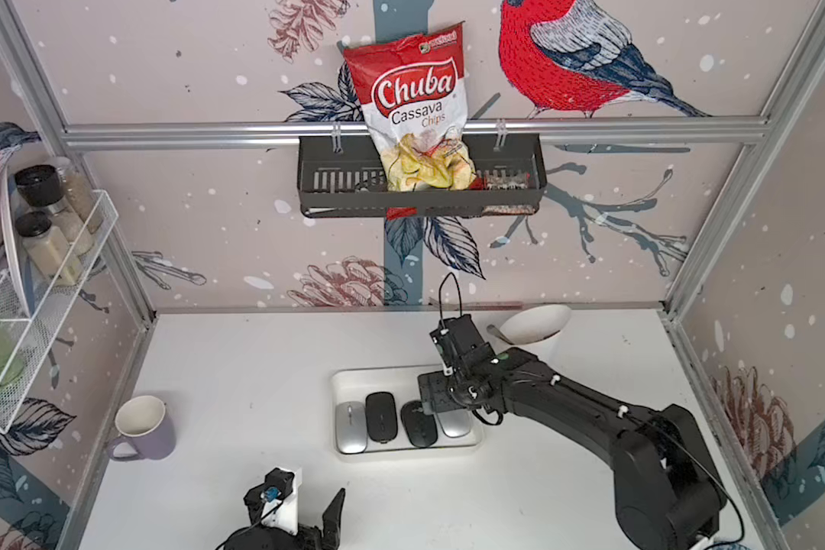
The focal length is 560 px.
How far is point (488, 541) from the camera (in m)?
0.898
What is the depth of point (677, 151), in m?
1.024
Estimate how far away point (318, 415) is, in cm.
106.2
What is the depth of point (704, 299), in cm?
117.7
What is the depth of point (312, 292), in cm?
124.6
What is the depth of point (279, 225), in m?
1.120
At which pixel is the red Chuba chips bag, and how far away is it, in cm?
(423, 146), 86.7 cm
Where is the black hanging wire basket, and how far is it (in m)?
(340, 176), 0.950 m
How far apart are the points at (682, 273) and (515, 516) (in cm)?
68.3
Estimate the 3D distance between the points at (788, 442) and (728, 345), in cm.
24.0
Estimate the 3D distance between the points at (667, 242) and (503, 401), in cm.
72.9
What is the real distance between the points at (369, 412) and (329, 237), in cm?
38.1
